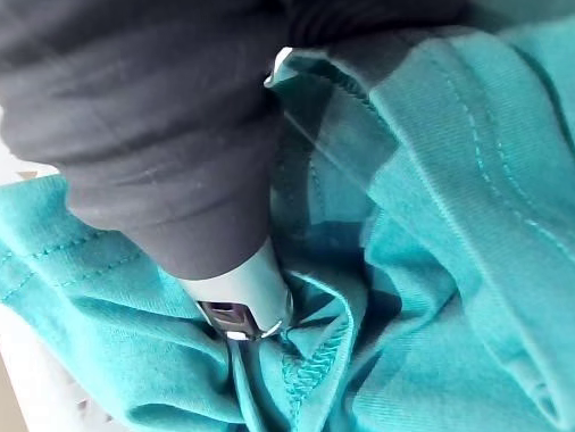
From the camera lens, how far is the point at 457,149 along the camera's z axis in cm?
7.7

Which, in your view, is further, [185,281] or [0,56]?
[185,281]

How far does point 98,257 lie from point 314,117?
0.210 ft

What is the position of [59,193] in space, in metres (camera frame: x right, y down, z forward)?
(-0.054, -0.005, 0.077)

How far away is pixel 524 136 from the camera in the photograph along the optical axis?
0.079m

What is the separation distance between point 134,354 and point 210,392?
25 mm

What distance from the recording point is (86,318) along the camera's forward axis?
86 millimetres

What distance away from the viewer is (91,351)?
0.297ft

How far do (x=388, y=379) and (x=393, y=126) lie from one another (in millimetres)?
65

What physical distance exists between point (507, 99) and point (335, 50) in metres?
0.038

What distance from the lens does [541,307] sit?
7.7 centimetres

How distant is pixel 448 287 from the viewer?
90 mm

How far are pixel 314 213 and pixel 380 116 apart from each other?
1.12 inches

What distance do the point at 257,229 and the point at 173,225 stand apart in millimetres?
19

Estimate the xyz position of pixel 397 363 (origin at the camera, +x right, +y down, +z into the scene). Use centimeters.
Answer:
(2.9, 3.9, 9.3)

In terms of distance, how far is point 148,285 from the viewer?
0.087 metres

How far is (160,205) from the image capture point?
0.063 m

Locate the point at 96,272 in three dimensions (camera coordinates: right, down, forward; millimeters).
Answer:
(-48, 14, 82)

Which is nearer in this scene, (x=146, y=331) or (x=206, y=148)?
(x=206, y=148)

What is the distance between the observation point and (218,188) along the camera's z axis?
6.5cm
